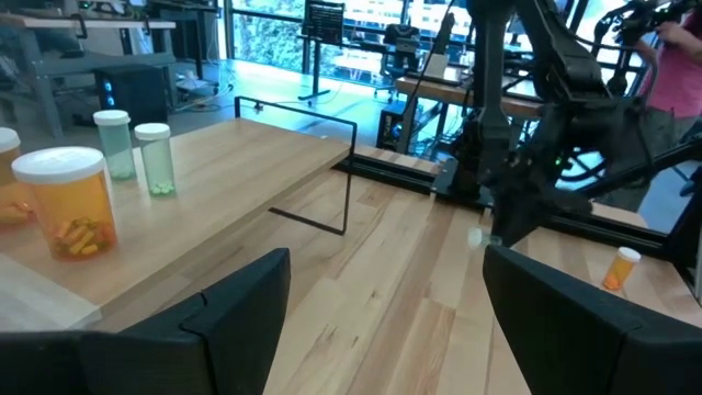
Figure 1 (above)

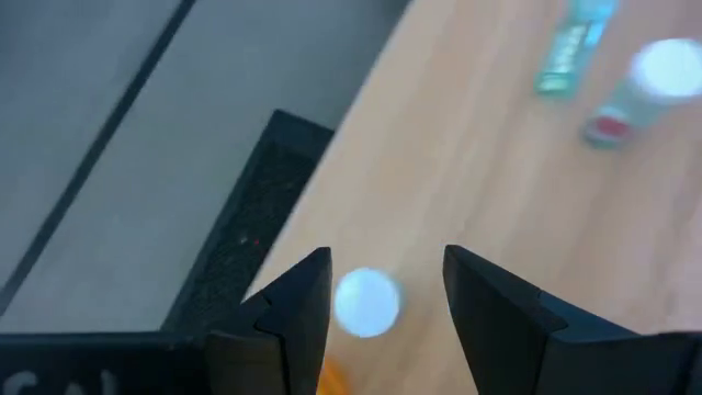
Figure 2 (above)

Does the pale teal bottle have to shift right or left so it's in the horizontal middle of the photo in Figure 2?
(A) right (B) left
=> B
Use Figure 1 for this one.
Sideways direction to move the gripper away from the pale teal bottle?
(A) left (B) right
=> B
